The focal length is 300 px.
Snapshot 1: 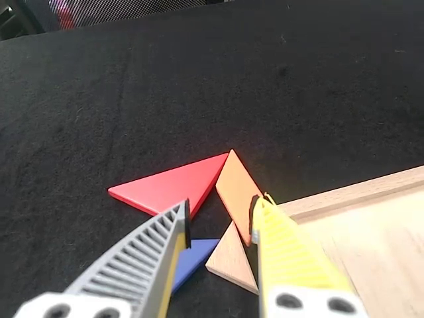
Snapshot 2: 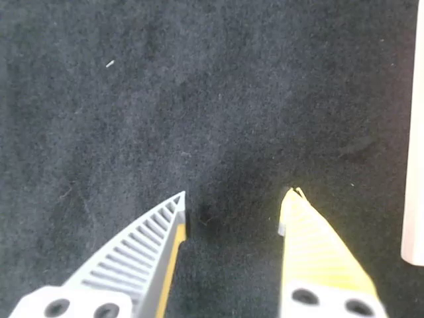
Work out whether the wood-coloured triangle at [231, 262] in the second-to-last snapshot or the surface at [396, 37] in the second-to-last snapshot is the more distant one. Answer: It would be the surface at [396, 37] in the second-to-last snapshot.
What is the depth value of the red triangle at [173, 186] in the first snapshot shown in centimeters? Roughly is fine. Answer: About 21 cm.
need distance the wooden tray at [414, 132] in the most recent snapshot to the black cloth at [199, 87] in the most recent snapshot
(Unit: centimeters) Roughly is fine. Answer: 9 cm
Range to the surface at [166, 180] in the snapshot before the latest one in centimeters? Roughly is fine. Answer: About 21 cm.
